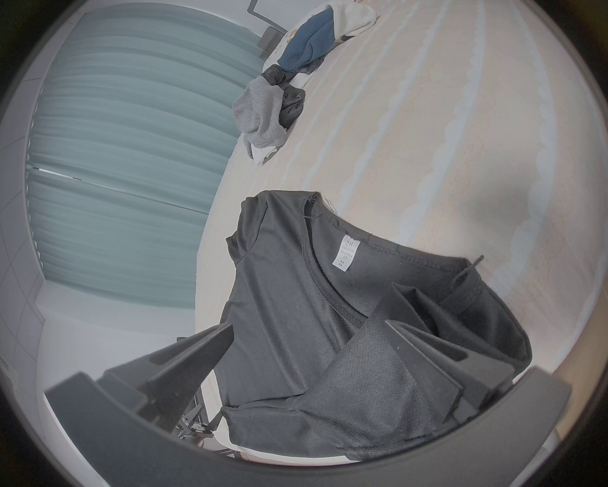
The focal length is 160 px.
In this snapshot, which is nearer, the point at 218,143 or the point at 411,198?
the point at 411,198

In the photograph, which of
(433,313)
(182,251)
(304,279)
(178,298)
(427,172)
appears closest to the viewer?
(433,313)

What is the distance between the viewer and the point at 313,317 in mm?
164

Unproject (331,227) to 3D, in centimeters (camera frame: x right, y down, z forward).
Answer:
(3.0, -1.7, 17.5)

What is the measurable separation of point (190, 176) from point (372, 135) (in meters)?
1.659

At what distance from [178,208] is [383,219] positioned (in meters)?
1.854

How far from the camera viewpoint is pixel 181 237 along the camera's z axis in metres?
1.580

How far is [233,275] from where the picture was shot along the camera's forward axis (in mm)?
406

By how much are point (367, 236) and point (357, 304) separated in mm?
61

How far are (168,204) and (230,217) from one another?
4.382 feet

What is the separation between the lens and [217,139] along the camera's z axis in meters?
1.200

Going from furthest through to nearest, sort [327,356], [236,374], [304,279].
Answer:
[236,374] → [304,279] → [327,356]

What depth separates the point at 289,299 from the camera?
203mm

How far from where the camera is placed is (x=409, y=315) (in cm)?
8.7

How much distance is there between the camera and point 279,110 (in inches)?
11.14

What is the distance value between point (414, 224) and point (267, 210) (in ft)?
0.799

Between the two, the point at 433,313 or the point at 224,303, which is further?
the point at 224,303

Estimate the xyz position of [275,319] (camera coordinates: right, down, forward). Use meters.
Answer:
(-0.039, 0.107, 0.218)

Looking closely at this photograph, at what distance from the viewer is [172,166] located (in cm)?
113.1

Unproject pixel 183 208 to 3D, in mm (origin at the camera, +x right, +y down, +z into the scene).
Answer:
(-1207, -358, 1410)

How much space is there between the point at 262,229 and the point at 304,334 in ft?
0.651

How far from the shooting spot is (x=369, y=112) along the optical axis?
16.0 cm
